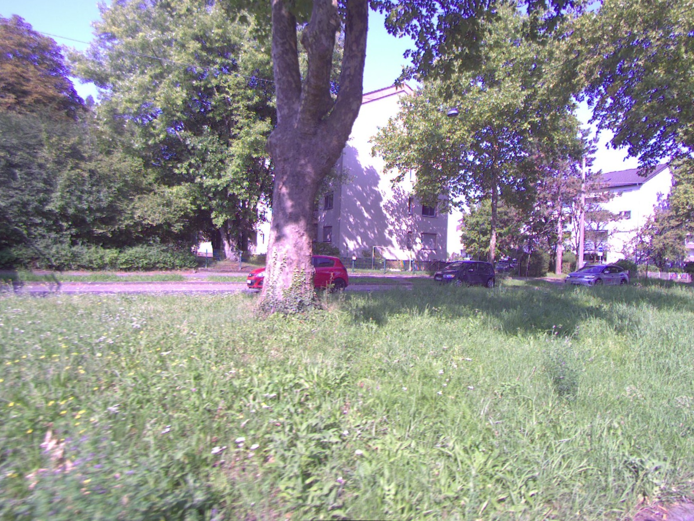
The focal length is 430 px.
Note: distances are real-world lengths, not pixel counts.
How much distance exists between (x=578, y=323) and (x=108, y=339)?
660 centimetres

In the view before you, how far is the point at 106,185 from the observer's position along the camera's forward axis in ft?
75.5

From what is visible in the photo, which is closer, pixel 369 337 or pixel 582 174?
pixel 369 337

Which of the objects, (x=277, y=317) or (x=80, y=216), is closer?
(x=277, y=317)

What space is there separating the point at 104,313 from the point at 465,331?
5157mm

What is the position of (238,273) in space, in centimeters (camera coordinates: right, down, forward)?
(-528, 62, 2094)

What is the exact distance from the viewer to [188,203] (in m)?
24.7

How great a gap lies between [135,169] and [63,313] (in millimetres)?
22577

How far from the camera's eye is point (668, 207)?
1992 inches

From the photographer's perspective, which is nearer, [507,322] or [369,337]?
[369,337]

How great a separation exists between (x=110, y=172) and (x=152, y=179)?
7.83ft

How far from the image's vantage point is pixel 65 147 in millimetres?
20963

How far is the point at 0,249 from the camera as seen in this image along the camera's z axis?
65.3 ft

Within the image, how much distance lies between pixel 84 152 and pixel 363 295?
19239mm

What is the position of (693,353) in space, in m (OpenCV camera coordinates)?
(4.24, 1.09, 5.13)

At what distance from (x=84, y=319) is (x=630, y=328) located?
327 inches

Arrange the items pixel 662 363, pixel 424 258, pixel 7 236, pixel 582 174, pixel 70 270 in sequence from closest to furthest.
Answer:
pixel 662 363, pixel 70 270, pixel 7 236, pixel 424 258, pixel 582 174

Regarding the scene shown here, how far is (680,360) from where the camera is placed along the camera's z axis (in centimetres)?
489

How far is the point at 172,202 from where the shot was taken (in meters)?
22.8

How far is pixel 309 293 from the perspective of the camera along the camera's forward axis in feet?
21.6

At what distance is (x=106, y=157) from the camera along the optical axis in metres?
22.3

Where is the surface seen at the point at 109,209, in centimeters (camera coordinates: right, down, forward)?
(-1265, -263, 2301)

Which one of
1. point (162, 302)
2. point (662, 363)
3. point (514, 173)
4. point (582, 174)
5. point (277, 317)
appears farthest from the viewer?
point (582, 174)
